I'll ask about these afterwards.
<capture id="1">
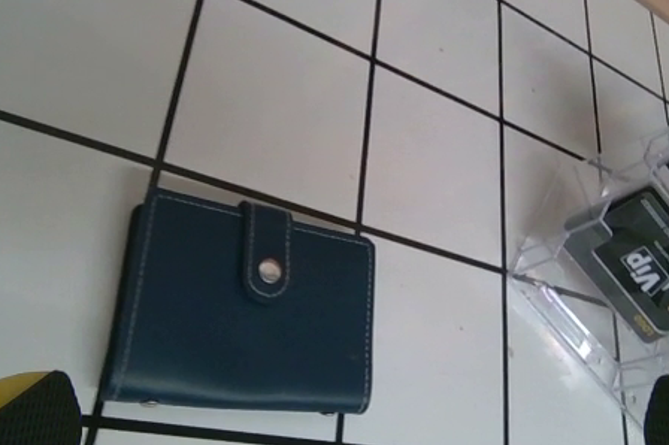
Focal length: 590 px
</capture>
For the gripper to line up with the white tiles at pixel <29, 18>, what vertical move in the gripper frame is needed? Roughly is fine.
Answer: 1 inch up
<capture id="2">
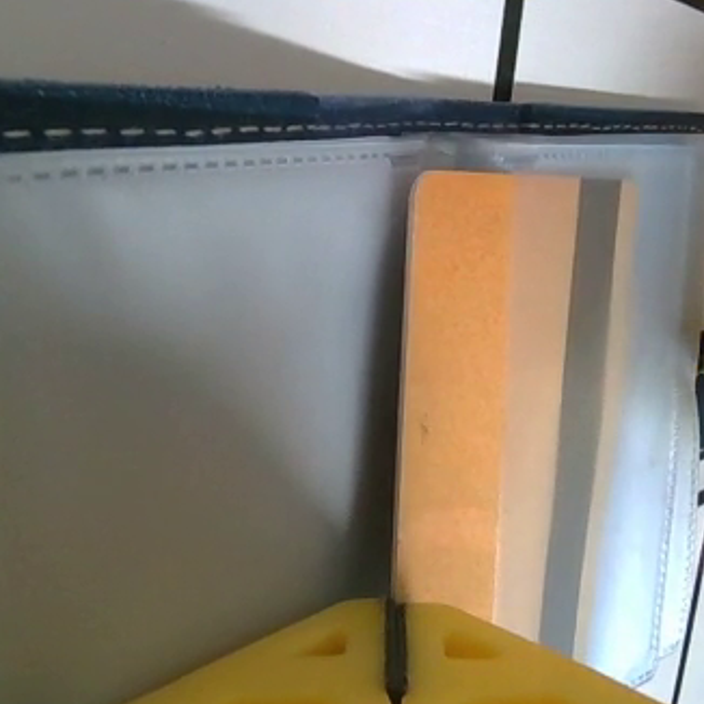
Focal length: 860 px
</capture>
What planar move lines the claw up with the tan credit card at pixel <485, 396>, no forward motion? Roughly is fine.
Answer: 0 inches to the right, 1 inch up
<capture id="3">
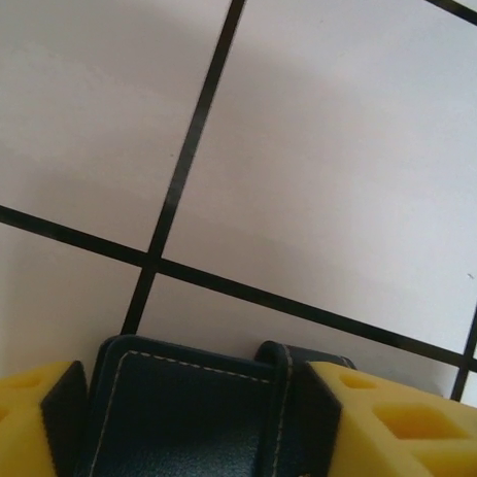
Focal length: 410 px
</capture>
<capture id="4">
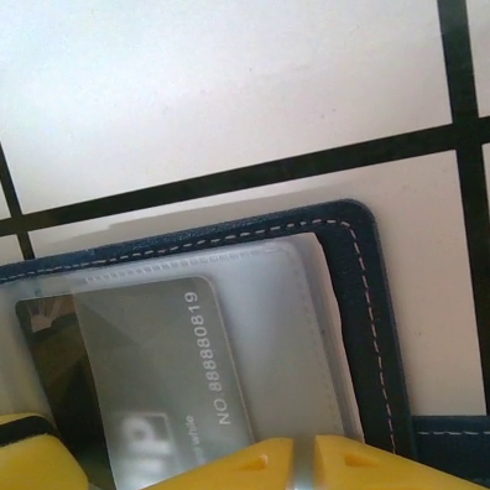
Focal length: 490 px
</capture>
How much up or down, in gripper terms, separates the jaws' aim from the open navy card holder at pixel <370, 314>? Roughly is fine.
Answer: 1 inch up
